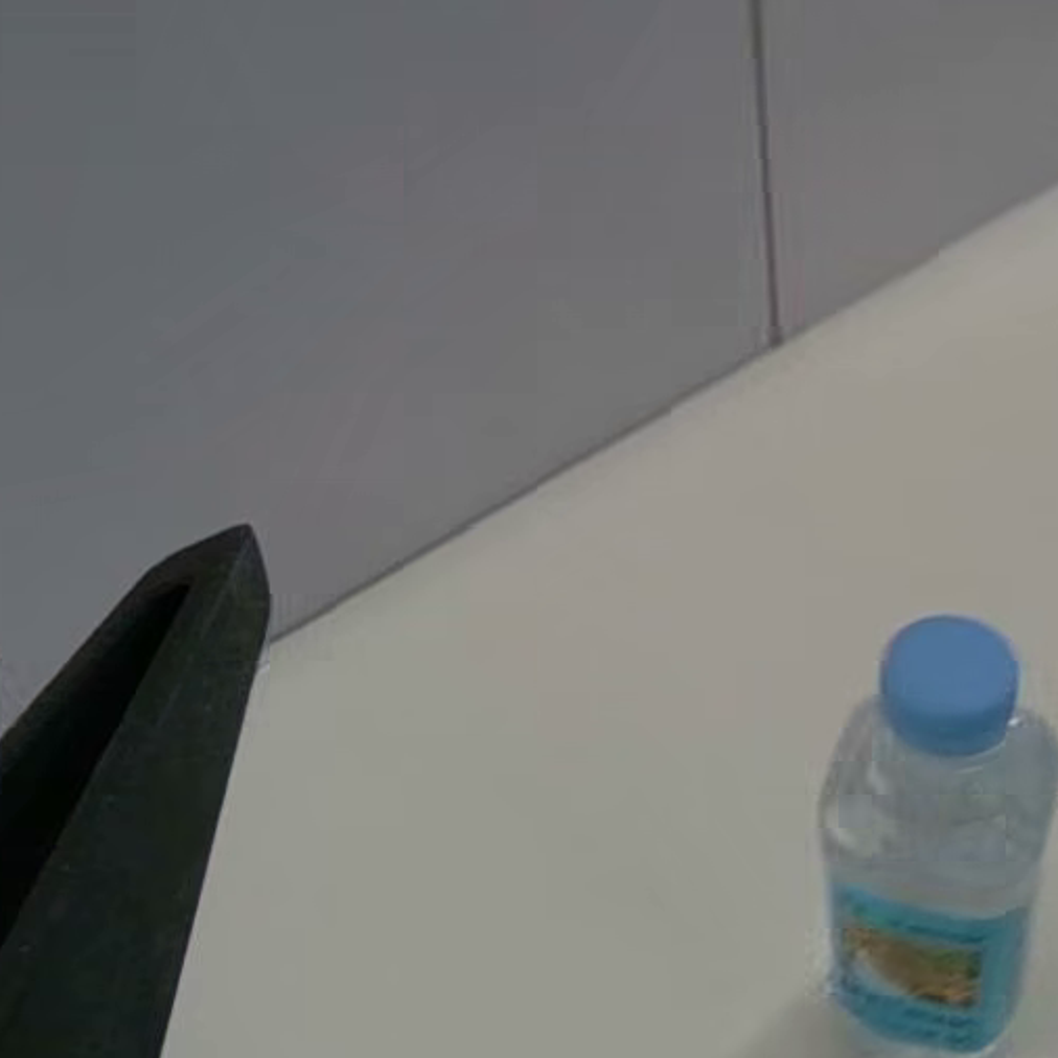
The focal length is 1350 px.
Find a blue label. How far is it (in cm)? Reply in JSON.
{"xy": [927, 969], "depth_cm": 37.7}
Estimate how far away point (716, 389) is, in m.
0.674
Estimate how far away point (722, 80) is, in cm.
56.9
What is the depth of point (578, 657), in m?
0.569
